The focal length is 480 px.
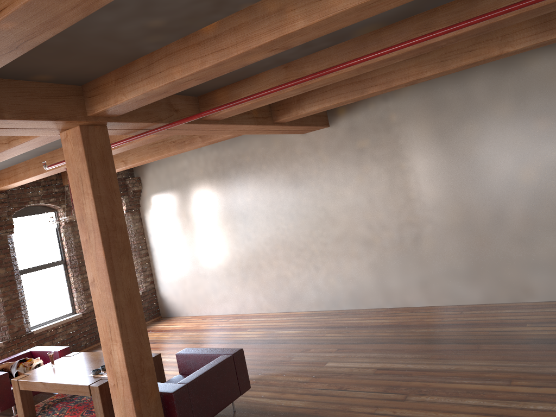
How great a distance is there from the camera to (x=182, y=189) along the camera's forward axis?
991 centimetres

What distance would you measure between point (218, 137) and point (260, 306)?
368 centimetres

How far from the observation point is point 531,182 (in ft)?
21.4

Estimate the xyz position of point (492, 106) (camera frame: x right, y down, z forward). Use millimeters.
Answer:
(2981, -1105, 6677)

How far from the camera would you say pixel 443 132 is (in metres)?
7.05

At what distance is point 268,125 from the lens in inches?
254

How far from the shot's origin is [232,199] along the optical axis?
9245mm

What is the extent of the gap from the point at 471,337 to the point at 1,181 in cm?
718

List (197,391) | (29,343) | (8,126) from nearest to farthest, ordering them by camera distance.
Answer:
(8,126), (197,391), (29,343)

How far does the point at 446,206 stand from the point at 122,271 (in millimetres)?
4852

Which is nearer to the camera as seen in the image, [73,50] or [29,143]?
[73,50]

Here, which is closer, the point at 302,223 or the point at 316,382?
the point at 316,382

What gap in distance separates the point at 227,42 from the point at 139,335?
2669mm

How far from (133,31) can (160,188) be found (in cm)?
734

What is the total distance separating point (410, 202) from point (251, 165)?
302cm

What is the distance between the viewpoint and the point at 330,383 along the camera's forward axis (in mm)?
5292

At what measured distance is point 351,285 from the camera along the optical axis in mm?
8081

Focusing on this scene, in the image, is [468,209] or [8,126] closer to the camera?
[8,126]

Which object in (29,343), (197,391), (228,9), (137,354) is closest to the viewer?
(228,9)

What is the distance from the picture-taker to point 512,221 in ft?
21.9

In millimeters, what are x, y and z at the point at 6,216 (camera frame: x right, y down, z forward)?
(-4578, 507, 8102)

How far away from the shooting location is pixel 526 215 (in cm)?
658

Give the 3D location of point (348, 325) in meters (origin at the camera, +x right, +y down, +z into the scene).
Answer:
(1.07, 2.10, 7.26)
